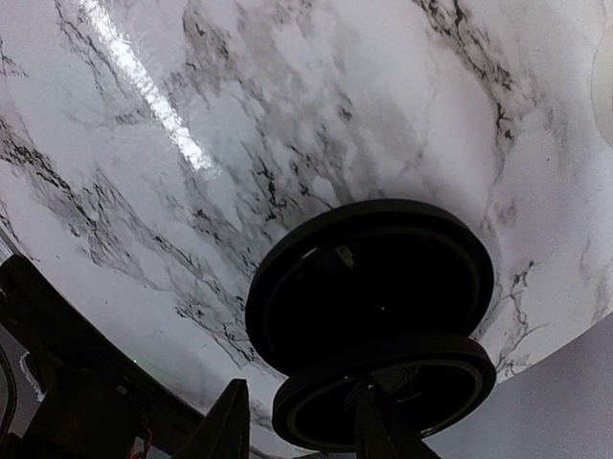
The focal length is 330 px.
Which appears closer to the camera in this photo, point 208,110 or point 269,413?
point 208,110

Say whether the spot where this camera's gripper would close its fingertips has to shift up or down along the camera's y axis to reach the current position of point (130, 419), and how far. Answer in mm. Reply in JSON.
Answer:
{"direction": "down", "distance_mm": 59}

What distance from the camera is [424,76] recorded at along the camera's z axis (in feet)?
0.308

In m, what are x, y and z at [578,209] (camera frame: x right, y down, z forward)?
(0.129, -0.008, 0.114)

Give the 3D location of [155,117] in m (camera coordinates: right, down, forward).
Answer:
(-0.049, -0.037, 0.101)

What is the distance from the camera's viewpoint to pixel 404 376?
0.409 ft

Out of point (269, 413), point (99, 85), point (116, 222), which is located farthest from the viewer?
point (269, 413)

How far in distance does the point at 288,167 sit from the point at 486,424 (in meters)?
0.249

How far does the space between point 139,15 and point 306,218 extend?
0.093 m

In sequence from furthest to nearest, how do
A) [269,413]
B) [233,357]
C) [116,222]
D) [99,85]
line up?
[269,413] > [233,357] > [116,222] > [99,85]

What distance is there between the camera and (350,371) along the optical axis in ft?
0.317

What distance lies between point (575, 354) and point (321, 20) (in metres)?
0.259

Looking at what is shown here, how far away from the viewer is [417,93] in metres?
0.097

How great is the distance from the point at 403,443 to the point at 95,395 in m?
0.168

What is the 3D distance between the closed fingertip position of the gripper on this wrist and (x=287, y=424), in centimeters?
3.4

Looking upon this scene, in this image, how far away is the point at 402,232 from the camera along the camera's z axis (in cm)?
9.4

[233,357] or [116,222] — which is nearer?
[116,222]

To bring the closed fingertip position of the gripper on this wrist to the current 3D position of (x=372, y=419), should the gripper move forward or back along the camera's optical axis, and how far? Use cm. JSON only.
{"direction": "back", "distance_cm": 2.1}

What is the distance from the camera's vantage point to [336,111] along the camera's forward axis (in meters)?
0.100

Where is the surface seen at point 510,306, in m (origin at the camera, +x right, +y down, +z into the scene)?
(0.106, 0.040, 0.139)

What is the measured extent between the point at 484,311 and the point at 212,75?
131 millimetres

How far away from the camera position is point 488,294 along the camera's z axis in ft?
0.360

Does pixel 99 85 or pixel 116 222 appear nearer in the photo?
pixel 99 85

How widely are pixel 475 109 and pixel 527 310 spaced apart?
4.37 inches

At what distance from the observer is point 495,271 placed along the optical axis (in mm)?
129

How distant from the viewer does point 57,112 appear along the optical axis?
9.8 centimetres

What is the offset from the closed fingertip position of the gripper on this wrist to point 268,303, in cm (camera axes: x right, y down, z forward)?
(-1.1, -2.7, 1.3)
